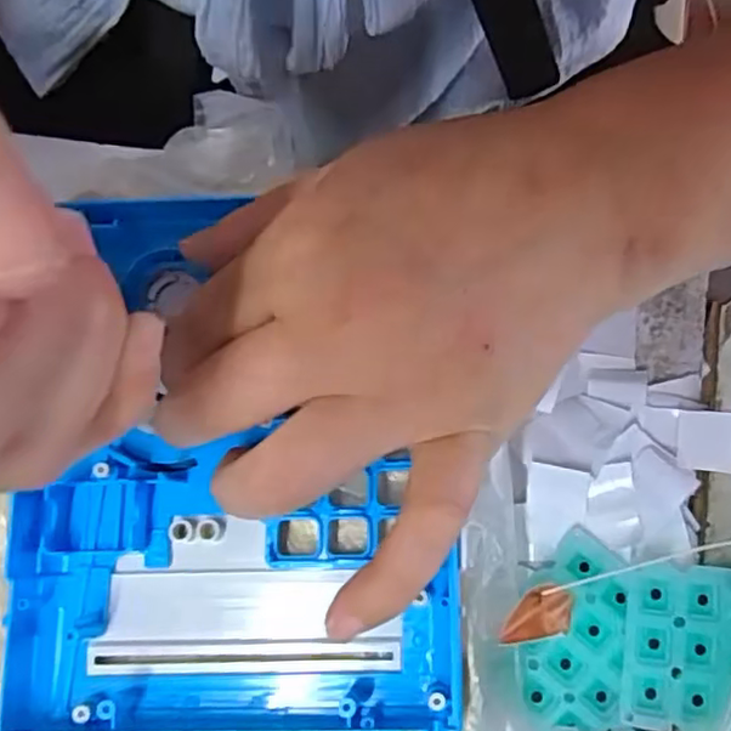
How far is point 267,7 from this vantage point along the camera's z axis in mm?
227

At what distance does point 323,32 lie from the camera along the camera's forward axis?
8.94 inches

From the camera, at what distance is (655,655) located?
0.724 feet

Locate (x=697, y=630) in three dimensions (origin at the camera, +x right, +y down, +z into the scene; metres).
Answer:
(0.105, 0.083, 0.218)

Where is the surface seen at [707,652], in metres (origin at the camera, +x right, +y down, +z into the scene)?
(0.107, 0.089, 0.216)

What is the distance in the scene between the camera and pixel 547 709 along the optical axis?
230 millimetres

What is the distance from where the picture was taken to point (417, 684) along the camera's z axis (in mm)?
212

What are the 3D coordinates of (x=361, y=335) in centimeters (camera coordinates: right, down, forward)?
(0.0, -0.6, 17.3)

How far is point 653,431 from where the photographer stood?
246 millimetres

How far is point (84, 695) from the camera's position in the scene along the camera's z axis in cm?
22.4

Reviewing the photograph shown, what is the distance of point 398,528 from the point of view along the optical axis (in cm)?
17.4

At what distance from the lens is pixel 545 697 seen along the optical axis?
0.23 m

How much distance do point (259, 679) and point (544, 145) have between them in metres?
0.18
